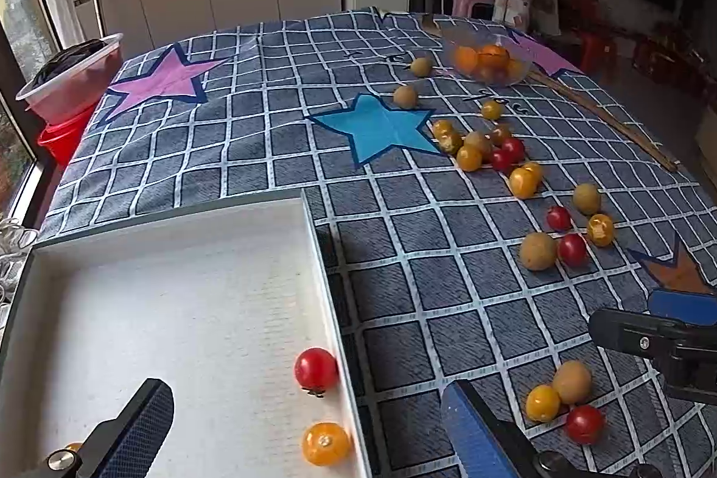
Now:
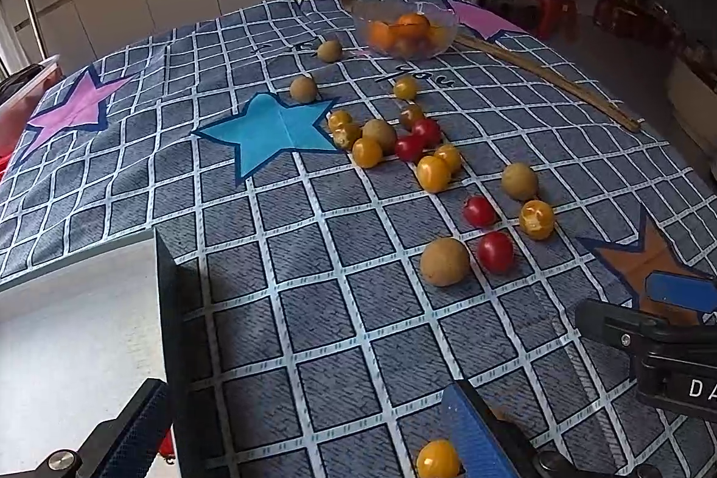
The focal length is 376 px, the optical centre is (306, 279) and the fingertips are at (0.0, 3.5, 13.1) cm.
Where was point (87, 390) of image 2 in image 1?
[209, 334]
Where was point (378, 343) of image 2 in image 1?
[490, 308]
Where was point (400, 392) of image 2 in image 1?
[508, 348]
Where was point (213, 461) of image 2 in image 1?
[358, 399]
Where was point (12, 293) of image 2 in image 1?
[125, 232]
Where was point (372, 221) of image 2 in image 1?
[476, 214]
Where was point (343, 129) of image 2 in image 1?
[448, 136]
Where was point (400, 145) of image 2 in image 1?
[495, 156]
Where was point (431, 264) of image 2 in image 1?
[529, 251]
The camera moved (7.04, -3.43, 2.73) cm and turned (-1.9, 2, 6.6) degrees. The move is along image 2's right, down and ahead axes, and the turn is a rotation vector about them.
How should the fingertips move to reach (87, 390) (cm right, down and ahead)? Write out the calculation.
Match in image 1: (209, 334)
Lens distortion: too large to triangulate
Estimated depth: about 18.6 cm
Right of the camera: about -12.8 cm
Down from the camera: about 6.4 cm
Offset = (right, down, depth) - fingertips = (-12.8, 6.4, 18.6) - (0.0, 3.5, 13.1) = (-12.8, 2.9, 5.5) cm
Is that point where the fingertips would close? no
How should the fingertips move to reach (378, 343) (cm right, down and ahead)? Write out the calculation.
Match in image 1: (490, 308)
Lens distortion: too large to triangulate
Estimated depth: about 18.9 cm
Right of the camera = (x - centre x) * depth / focal length = (378 - 306) * 18.9 / 376 = 3.6 cm
Down from the camera = (y - centre y) * depth / focal length = (343 - 279) * 18.9 / 376 = 3.2 cm
Offset = (right, down, depth) - fingertips = (3.6, 3.2, 18.9) - (0.0, 3.5, 13.1) = (3.6, -0.3, 5.8) cm
Is that point where the fingertips would close? no
